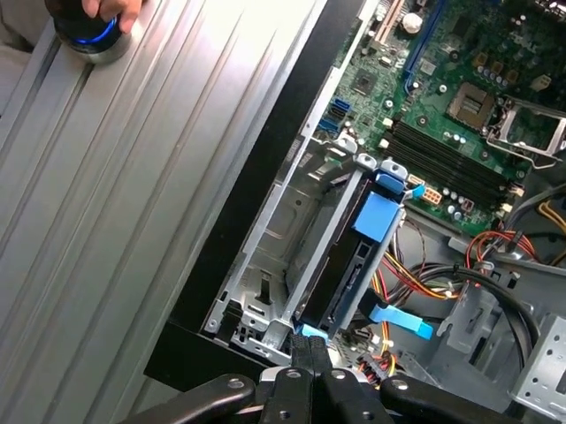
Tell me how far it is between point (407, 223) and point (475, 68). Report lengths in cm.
They're about 17.4 cm apart.
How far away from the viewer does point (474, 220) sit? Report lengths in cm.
It's 36.2 cm away.
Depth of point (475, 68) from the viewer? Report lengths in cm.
Its depth is about 35.5 cm.
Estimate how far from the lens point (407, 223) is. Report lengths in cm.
Around 37.0 cm.
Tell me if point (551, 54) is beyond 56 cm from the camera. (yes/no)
No.
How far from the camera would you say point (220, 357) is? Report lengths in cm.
19.8 cm.
